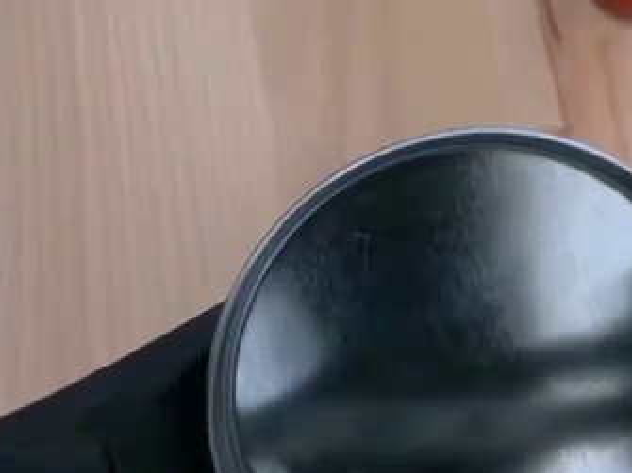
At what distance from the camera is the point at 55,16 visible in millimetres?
204

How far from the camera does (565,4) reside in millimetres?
348

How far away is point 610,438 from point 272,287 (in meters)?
0.046

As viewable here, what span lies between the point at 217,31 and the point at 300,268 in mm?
143

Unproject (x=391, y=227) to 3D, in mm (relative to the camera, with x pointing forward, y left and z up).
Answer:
(79, -10, 1)

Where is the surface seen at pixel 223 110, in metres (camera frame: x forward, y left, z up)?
(0.197, 0.028, 0.040)

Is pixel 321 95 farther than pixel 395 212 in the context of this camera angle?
Yes

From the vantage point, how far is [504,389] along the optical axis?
7.5cm

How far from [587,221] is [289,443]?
0.153ft

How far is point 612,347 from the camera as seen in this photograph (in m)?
0.073

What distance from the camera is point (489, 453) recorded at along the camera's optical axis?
7.4cm

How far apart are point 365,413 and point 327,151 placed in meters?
0.126

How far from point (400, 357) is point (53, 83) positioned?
6.54 inches

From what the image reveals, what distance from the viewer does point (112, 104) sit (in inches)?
7.83

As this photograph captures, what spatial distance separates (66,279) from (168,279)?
0.096 feet

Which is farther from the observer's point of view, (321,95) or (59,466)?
(321,95)

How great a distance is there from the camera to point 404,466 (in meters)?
0.075

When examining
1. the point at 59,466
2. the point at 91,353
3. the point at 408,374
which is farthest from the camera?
the point at 91,353

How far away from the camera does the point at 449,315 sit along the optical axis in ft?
0.251

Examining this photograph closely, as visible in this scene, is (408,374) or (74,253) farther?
(74,253)

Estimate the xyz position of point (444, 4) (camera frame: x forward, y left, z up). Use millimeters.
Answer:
(197, -43, 77)

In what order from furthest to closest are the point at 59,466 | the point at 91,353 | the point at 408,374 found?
the point at 91,353 → the point at 408,374 → the point at 59,466

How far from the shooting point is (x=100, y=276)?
0.192 metres
